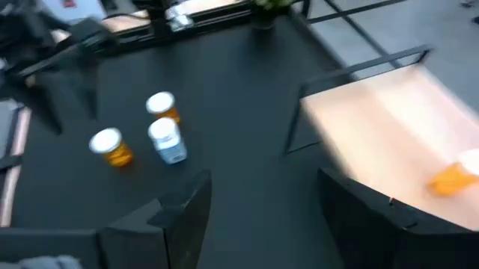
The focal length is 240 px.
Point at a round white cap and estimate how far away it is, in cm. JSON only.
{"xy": [163, 131], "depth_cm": 40.3}
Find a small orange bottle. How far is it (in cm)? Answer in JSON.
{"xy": [459, 175], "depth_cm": 24.2}
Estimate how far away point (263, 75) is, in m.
0.582
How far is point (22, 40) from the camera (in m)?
0.267
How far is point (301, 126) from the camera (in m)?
0.497
